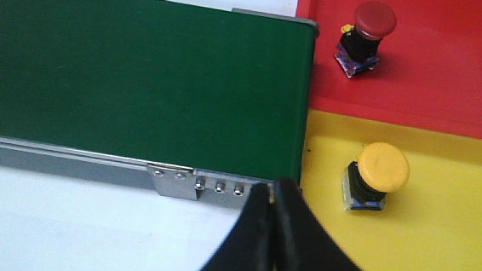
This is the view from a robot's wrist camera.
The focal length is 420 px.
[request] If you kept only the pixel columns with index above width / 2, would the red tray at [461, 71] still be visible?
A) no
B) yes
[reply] B
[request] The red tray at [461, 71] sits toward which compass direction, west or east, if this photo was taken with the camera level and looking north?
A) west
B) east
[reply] B
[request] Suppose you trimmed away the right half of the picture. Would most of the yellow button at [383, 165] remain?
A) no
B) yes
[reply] A
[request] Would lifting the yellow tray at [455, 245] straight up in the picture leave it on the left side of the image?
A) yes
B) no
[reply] B
